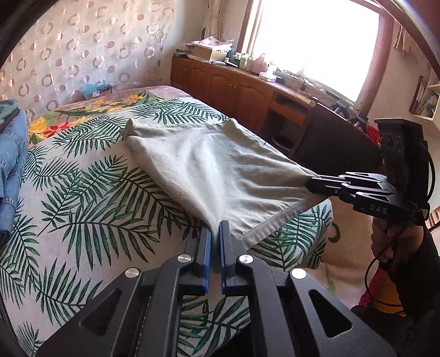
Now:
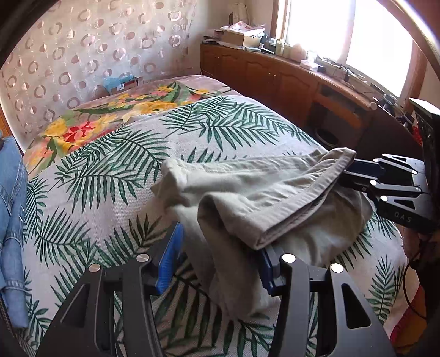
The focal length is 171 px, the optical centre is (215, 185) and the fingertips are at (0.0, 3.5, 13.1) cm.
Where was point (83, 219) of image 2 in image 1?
[74, 160]
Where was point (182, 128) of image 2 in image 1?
[143, 116]
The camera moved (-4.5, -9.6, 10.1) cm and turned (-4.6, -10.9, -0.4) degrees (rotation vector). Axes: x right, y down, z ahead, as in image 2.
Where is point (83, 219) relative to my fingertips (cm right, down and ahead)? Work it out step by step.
In image 1: (74, 160)
Lens distortion: too large to triangulate
Depth by eye ≈ 13.7 cm
Right of the camera ≈ -14.0 cm
Down from the camera ≈ 3.6 cm
From the fingertips = (right, down, depth) - fingertips = (-14.0, 3.6, 13.7) - (0.0, 3.5, 13.1) = (-14.0, 0.1, 0.6) cm
Between the fingers? no
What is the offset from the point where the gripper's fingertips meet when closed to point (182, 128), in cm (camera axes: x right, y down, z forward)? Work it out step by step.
In image 1: (143, 116)
Lens distortion: too large to triangulate
Depth by eye ≈ 23.5 cm
Right of the camera ≈ -4.8 cm
Down from the camera ≈ -8.2 cm
From the fingertips = (right, down, depth) - fingertips = (-4.8, -8.2, 23.5) - (0.0, 3.5, 13.1) = (-4.8, -11.7, 10.4) cm
Between the fingers? no
